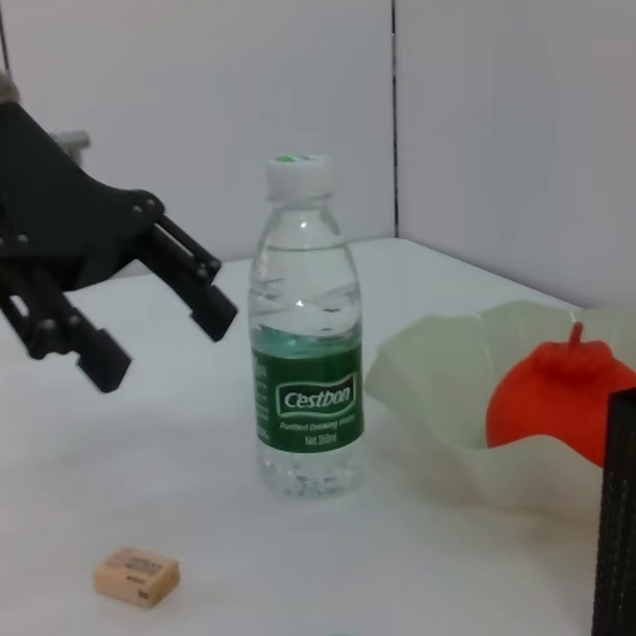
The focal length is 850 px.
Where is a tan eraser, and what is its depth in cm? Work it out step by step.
Location: (134, 576)
Edges: (101, 565), (173, 588)
Apparent size = √((173 - 101)² + (588 - 565)²) = 76 px
Physical size ≈ 3.4 cm
Distance = focal length × physical size / apparent size = 850 × 3.4 / 76 = 38.0 cm
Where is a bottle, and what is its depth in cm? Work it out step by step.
Location: (303, 283)
Edges: (302, 155), (309, 498)
Apparent size = √((309 - 302)² + (498 - 155)²) = 343 px
Physical size ≈ 18.0 cm
Distance = focal length × physical size / apparent size = 850 × 18.0 / 343 = 44.6 cm
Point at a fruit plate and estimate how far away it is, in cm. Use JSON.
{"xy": [435, 374], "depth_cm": 53.1}
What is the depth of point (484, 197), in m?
0.863
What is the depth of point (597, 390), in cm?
44.0
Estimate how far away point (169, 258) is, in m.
0.434
